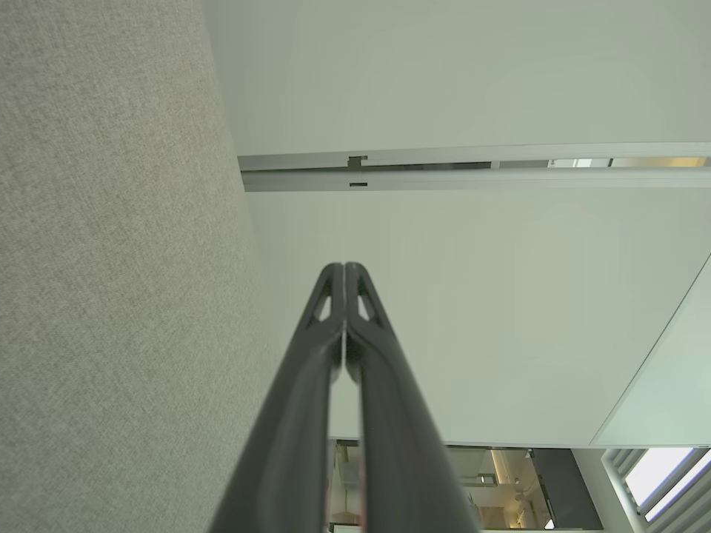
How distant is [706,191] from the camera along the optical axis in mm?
654

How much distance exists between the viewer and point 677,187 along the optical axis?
65.1 cm

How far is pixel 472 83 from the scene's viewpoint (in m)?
0.578

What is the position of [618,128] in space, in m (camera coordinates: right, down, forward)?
(0.440, -0.231, 0.608)

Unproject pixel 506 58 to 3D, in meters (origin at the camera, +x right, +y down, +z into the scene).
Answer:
(0.235, -0.322, 0.554)

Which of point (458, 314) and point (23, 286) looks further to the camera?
point (458, 314)

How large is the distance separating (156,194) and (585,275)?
0.813 meters

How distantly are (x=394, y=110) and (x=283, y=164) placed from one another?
0.741ft

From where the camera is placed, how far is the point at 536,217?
0.698 metres

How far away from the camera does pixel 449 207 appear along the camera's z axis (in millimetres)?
701

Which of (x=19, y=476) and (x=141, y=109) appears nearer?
(x=19, y=476)

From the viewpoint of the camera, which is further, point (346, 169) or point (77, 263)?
point (346, 169)

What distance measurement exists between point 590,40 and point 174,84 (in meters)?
0.606

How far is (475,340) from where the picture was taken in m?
0.890

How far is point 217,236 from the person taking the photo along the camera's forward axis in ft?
1.010

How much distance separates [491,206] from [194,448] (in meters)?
0.625

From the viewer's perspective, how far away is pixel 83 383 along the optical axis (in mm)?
166

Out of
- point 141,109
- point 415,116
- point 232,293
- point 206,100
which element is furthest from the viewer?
point 415,116

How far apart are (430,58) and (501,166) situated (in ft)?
0.759

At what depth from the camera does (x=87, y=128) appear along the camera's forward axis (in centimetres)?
16.3

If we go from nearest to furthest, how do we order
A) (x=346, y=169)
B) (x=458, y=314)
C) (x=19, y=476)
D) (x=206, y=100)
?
1. (x=19, y=476)
2. (x=206, y=100)
3. (x=346, y=169)
4. (x=458, y=314)

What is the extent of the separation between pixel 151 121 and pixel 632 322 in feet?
3.249

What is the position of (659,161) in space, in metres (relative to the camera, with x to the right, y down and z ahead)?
(0.534, -0.184, 0.639)
